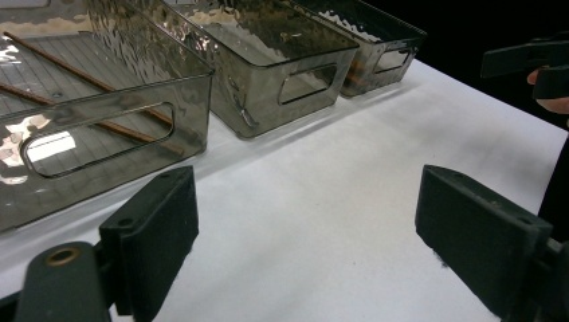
Relative to the camera, is the surface at (364,293) nearer than the surface at (54,77)? (yes/no)
yes
Is it the surface at (62,158) or the surface at (136,298) that's closer to the camera?
the surface at (136,298)
The surface at (67,164) — depth?
~21.2 cm
What is the Euclidean distance between the surface at (62,158) and the surface at (173,46)?
~12.0 cm
Work out how far the surface at (373,154) is from the camera's viewpoint.
~30.7 cm
Depth reading at the surface at (173,46)?
~23.2 cm
